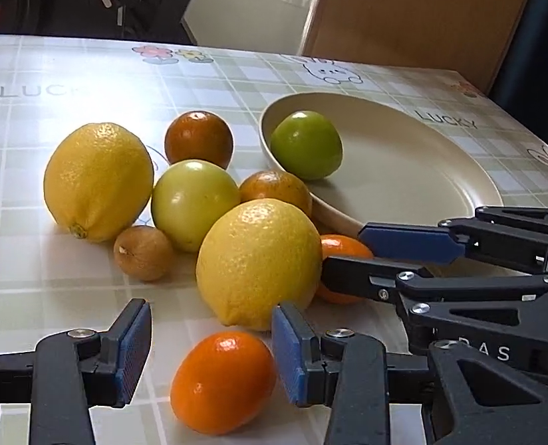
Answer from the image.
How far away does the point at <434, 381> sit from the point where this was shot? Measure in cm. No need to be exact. The camera is 9cm from the point at <434, 381>.
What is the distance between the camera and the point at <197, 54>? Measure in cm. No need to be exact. Roughly 49cm.
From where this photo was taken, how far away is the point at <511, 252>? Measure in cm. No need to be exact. Roughly 23cm.
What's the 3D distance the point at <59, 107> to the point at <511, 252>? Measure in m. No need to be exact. 0.32m or so.
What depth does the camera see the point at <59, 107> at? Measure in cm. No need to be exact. About 34cm.
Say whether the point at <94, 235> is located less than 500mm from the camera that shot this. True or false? true
